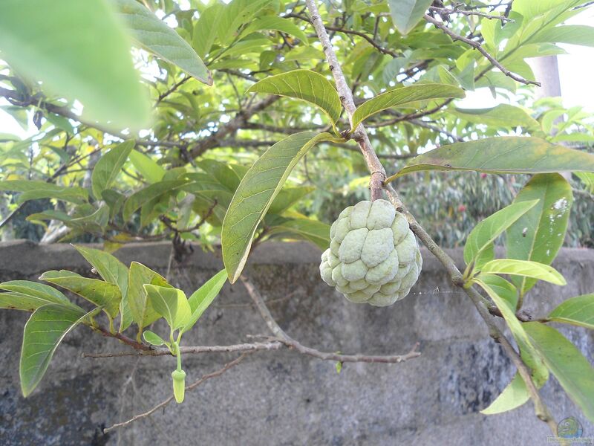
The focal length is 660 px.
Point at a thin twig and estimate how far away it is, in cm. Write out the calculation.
Location: (315, 351)
Endpoints: (241, 280), (416, 356)
Span in pixels = √((416 - 241)² + (356 - 280)²) = 191 px
Actual span ≈ 17.2 cm
Distance = focal length × actual span / span in pixels = 660 × 17.2 / 191 = 59.4 cm
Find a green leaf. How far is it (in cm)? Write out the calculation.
Location: (260, 197)
Endpoints: (223, 259), (303, 131)
Span in pixels = √((303 - 223)² + (259 - 131)²) = 151 px
Actual span ≈ 9.2 cm
Distance = focal length × actual span / span in pixels = 660 × 9.2 / 151 = 40.2 cm
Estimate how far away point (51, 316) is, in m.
0.46
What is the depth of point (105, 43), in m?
0.19
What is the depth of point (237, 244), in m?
0.40
